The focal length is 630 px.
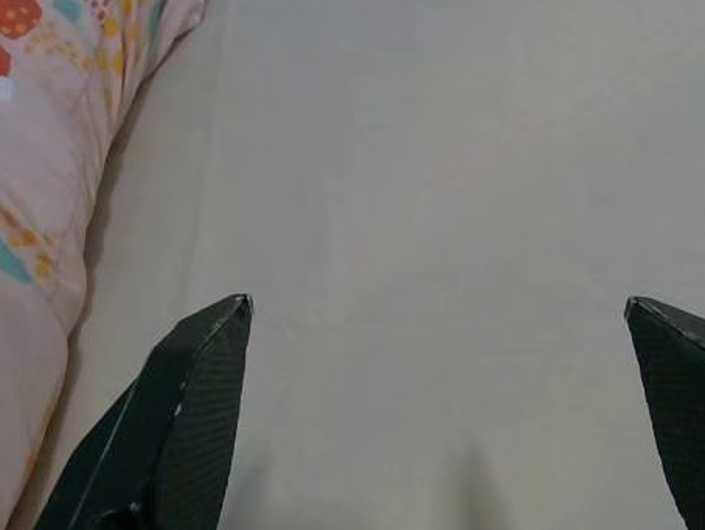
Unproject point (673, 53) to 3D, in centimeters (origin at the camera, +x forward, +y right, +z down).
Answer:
(33.5, 18.0, -11.8)

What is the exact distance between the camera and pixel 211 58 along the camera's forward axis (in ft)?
1.49

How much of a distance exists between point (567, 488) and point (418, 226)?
13.5 cm

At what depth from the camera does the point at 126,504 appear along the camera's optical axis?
0.07 metres

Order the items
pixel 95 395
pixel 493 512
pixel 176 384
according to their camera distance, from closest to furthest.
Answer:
pixel 176 384, pixel 493 512, pixel 95 395

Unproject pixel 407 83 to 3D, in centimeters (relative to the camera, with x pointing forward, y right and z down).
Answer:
(37.7, 3.4, -11.1)

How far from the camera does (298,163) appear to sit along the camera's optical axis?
1.156 ft

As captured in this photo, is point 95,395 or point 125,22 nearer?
point 95,395

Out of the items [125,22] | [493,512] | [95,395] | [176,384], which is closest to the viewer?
[176,384]

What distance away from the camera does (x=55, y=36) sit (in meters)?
0.34

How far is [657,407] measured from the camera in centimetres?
10.0

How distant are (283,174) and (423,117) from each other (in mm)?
85

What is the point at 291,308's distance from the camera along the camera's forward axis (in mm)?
287

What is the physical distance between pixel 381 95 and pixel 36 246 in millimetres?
204

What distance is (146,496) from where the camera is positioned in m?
0.07

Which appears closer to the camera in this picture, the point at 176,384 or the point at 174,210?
the point at 176,384

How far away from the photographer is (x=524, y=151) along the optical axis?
1.029 feet

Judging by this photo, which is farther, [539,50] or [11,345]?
[539,50]

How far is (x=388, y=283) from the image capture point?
28.1 cm

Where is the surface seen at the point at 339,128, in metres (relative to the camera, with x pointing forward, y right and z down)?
(0.365, -0.007, -0.080)

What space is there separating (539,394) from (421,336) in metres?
0.05

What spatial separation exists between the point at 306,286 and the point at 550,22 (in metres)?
0.24

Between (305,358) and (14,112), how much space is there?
0.598 feet
